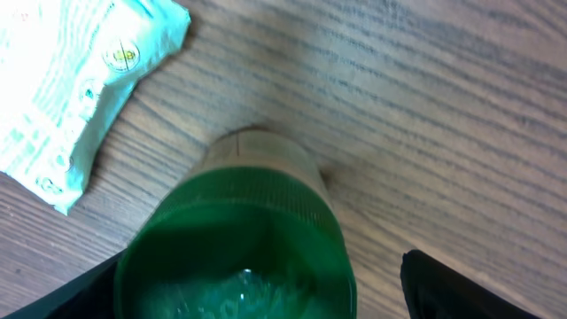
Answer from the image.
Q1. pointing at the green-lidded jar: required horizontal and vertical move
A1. 1.0 centimeters left, 2.3 centimeters up

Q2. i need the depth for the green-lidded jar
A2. 6.7 centimeters

